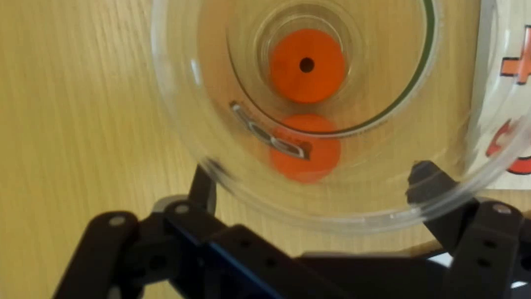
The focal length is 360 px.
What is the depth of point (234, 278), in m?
0.085
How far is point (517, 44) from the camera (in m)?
0.172
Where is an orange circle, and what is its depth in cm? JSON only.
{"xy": [306, 65], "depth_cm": 18.2}
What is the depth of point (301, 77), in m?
0.180
